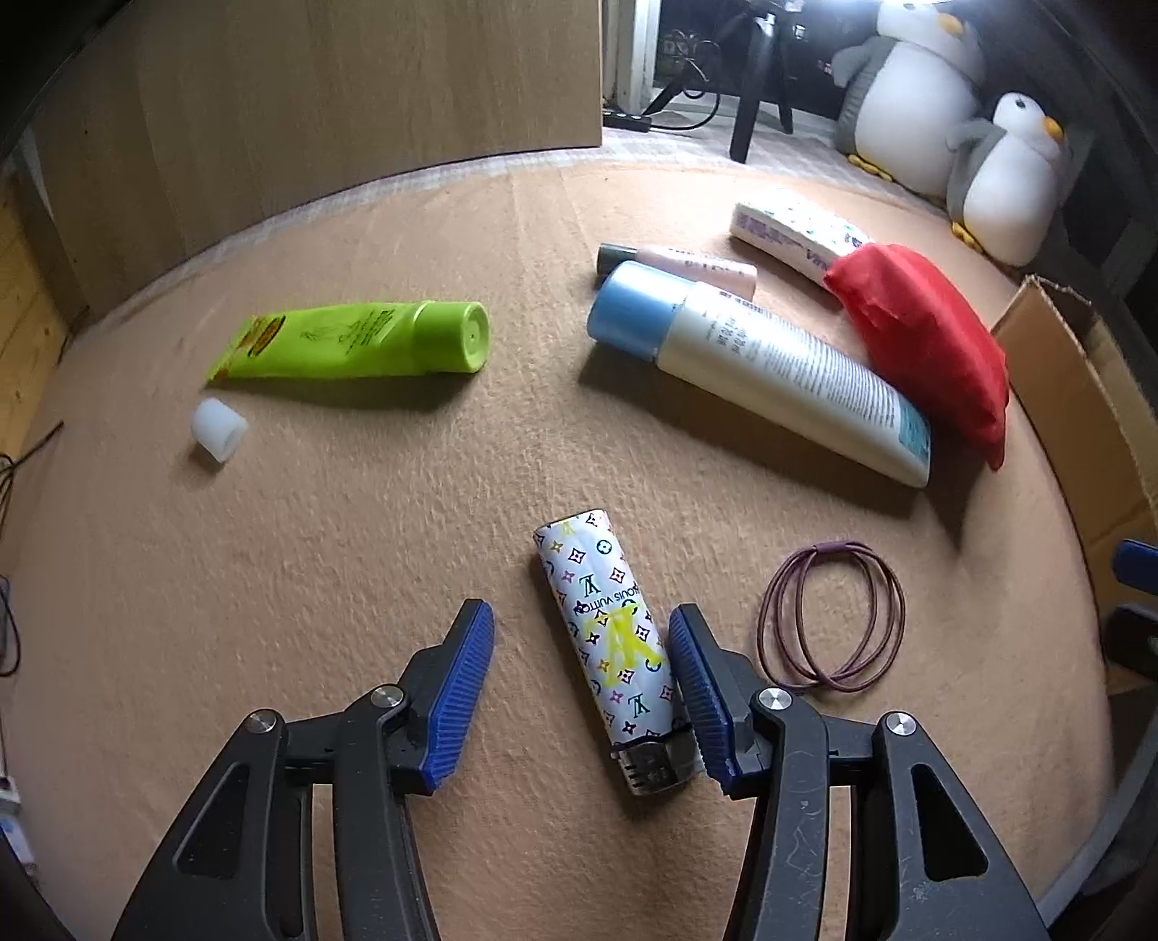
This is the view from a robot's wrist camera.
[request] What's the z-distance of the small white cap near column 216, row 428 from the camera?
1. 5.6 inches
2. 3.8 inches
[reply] 1
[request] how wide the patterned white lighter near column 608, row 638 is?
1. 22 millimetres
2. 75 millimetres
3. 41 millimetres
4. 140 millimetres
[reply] 1
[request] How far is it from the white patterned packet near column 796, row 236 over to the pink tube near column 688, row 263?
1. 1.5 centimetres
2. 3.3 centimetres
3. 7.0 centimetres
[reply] 3
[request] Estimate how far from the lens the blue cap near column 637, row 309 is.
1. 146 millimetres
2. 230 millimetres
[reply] 1
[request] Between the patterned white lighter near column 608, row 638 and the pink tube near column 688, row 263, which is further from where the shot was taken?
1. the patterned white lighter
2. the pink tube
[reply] 2
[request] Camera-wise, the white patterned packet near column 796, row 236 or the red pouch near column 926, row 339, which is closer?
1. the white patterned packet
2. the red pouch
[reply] 2
